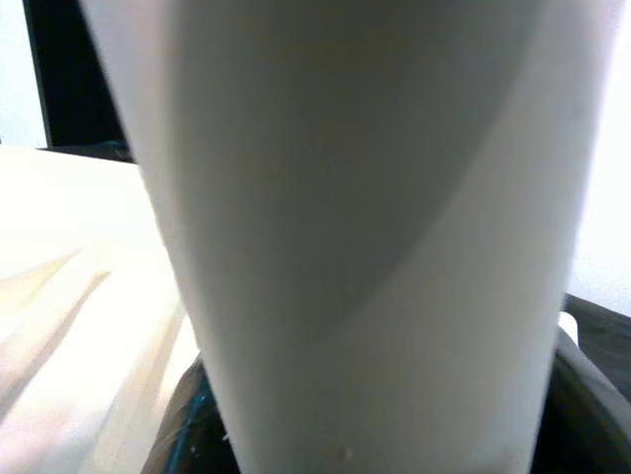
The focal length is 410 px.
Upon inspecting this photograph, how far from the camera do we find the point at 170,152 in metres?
0.05

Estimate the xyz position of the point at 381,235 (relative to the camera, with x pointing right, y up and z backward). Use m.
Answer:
(0.007, 0.000, -0.044)

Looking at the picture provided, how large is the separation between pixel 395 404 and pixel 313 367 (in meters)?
0.01

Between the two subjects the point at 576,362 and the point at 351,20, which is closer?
the point at 351,20

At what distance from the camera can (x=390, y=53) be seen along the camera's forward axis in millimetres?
38

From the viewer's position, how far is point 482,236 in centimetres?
4.6

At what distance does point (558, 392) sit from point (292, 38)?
64mm

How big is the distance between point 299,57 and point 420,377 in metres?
0.04

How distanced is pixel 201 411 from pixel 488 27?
0.208 feet

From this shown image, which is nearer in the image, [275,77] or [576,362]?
[275,77]

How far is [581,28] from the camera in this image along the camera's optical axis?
0.04 metres

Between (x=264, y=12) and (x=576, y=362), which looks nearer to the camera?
(x=264, y=12)

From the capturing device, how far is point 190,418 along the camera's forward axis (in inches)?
2.43

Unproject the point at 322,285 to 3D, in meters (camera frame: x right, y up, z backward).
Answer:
(0.001, -0.006, -0.047)

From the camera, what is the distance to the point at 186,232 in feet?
0.17

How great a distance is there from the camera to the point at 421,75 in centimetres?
3.9

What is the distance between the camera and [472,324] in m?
0.05

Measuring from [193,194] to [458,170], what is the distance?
3.1 centimetres

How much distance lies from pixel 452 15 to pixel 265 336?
41mm

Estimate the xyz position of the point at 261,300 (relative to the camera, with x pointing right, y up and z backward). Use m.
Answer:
(-0.007, -0.008, -0.050)

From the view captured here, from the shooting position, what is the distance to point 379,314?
0.05 m
